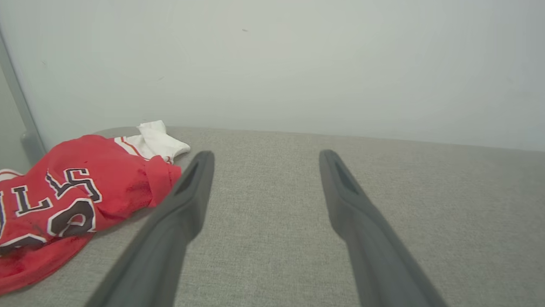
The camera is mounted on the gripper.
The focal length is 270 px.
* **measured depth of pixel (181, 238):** 7.5 cm.
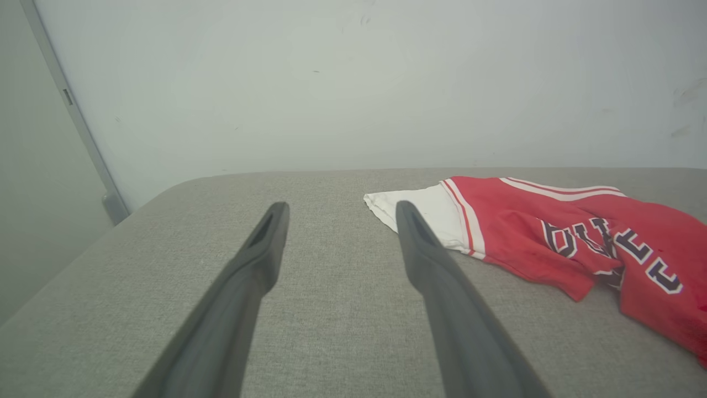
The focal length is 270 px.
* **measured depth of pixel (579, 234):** 26.7 cm.
